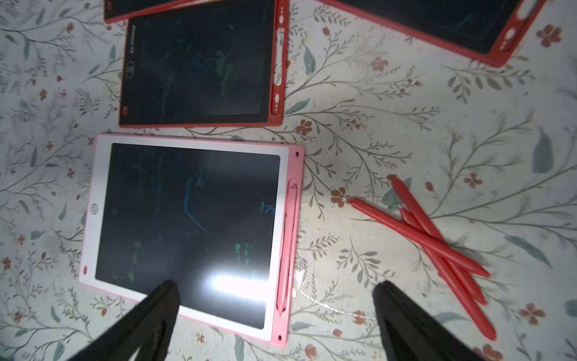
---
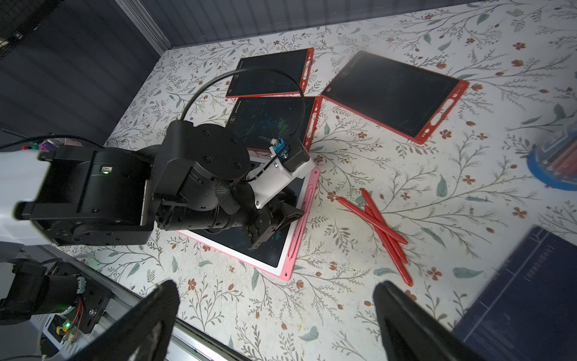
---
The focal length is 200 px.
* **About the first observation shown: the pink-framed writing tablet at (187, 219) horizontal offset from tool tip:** 108 millimetres left
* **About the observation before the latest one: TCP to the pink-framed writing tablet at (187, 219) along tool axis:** 124 millimetres
